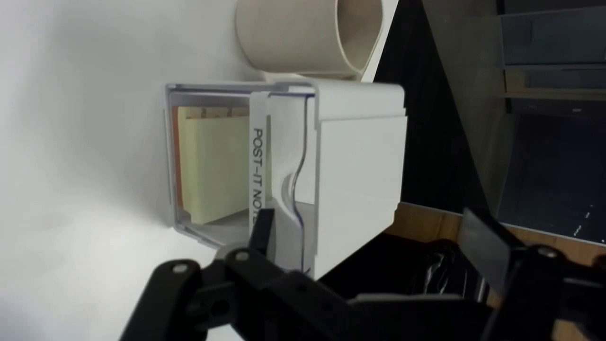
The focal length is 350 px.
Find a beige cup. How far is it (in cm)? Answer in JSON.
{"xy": [306, 37], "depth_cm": 25.4}
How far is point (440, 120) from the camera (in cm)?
326.1
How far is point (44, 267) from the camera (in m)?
0.209
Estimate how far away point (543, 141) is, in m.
4.816
